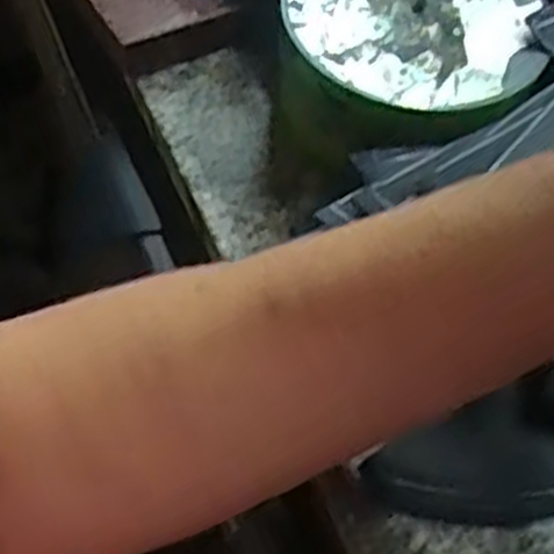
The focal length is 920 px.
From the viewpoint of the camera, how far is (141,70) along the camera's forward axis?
402 millimetres

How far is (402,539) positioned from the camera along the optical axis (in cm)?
29.3

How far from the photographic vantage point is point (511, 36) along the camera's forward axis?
0.35 metres

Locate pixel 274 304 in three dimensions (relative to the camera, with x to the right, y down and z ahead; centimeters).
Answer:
(-0.1, 0.7, 24.6)

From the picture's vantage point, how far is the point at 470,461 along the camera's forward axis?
0.31 m

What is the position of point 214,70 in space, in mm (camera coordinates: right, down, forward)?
(-28, -93, 411)

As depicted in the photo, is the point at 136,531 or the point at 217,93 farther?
the point at 217,93

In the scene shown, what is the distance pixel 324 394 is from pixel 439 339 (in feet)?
0.11

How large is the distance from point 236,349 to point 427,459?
3.62 inches

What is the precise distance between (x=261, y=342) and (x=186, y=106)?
177 mm

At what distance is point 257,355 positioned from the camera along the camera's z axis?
248mm

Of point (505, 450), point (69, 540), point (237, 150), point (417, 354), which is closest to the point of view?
point (417, 354)

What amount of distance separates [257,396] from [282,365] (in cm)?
1.2

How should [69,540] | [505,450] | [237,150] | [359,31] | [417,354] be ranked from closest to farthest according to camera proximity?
[417,354] < [69,540] < [505,450] < [359,31] < [237,150]

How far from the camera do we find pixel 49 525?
27.3 cm

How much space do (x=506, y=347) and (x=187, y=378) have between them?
0.277ft

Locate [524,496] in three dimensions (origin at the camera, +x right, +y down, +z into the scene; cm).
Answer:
(7.8, 7.0, 30.3)

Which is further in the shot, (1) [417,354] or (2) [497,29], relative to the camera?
(2) [497,29]

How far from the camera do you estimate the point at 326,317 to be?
9.57 inches

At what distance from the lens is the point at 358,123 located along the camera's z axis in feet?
1.13

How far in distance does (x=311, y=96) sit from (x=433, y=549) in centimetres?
16.7

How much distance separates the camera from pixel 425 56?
34.4 cm
